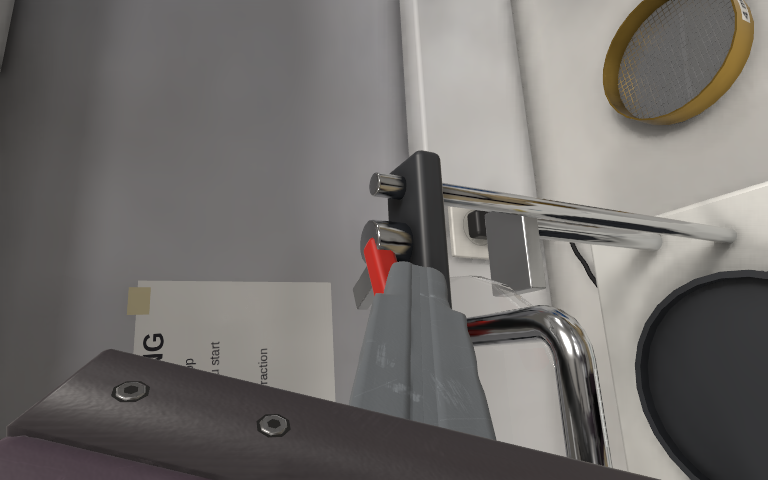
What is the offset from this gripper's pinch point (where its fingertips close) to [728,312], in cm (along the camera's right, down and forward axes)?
(24.8, 3.4, 16.1)

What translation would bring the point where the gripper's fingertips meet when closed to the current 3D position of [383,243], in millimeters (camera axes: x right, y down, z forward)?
(-11, -19, 24)

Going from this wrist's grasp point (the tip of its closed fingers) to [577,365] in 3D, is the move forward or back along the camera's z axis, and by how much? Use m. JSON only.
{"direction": "back", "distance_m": 0.052}

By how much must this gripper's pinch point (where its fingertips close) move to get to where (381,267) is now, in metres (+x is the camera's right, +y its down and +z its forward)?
(-0.012, -0.009, 0.018)

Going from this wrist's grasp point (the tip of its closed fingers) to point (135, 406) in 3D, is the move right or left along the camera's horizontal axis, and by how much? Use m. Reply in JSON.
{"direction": "left", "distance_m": 0.045}

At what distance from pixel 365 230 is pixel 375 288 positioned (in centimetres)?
3.3

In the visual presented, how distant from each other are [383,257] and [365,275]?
4.1 cm

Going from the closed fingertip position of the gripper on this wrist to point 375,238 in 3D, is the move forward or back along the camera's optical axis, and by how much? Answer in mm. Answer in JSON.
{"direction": "forward", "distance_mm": 26}

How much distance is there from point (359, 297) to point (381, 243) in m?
0.052

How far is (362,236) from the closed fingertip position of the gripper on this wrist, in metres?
0.051

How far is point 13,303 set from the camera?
0.423m

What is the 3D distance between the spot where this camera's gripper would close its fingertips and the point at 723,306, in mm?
298

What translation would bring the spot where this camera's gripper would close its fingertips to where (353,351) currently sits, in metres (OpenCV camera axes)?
(-0.048, 0.115, 0.373)

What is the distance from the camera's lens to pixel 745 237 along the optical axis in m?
0.352

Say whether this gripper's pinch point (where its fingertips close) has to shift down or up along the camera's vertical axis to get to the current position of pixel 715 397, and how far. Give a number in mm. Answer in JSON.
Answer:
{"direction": "down", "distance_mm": 99}

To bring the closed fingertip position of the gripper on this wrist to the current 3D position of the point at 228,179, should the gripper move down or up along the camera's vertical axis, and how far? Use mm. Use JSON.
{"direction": "up", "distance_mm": 93}

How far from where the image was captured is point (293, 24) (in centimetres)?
63.8

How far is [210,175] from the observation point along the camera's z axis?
1.752 feet

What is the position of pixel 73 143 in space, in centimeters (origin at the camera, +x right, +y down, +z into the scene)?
(-32.4, -10.1, 47.9)

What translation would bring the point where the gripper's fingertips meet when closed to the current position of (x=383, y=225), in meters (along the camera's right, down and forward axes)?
(-0.011, -0.028, 0.028)
